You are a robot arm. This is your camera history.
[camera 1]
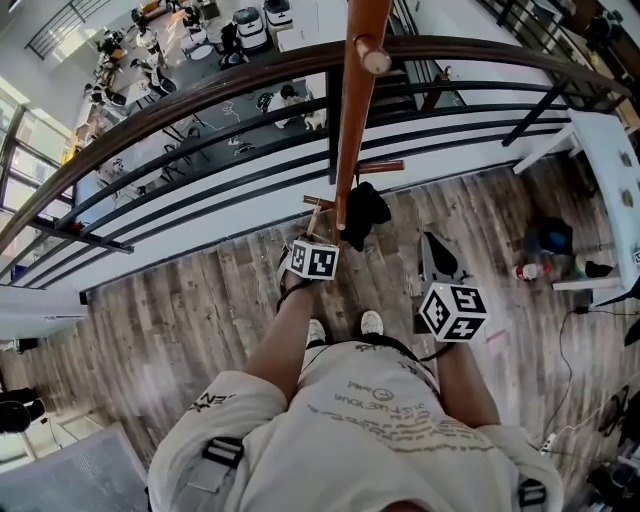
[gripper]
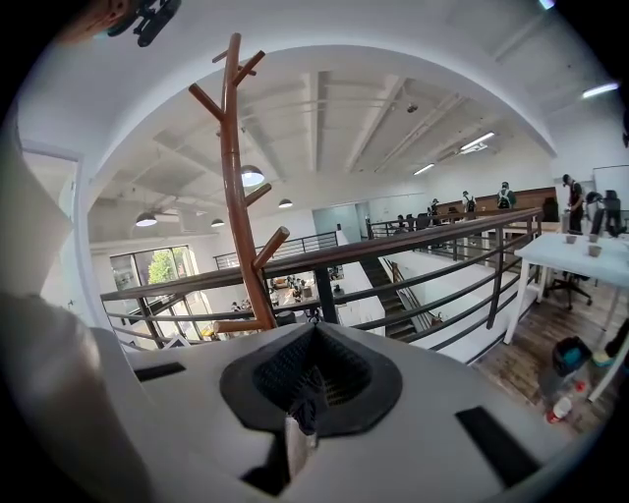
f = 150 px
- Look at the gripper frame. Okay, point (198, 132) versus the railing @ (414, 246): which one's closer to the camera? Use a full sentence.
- When point (198, 132) and the railing @ (414, 246) are compared by distance to the camera, the closer is the railing @ (414, 246).
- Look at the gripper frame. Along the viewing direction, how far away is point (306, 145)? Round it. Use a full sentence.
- Measured from the camera, point (306, 145) is 4.1 m away.
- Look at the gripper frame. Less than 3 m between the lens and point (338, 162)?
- no
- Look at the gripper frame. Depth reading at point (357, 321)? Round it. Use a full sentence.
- The camera sees point (357, 321) at a depth of 4.4 m.
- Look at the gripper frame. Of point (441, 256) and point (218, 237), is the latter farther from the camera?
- yes
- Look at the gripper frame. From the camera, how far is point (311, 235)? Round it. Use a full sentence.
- Looking through the camera, point (311, 235) is about 6.6 m away.
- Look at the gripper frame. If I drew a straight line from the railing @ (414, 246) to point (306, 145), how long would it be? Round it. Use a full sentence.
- The real-world distance between the railing @ (414, 246) and point (306, 145) is approximately 4.8 m.
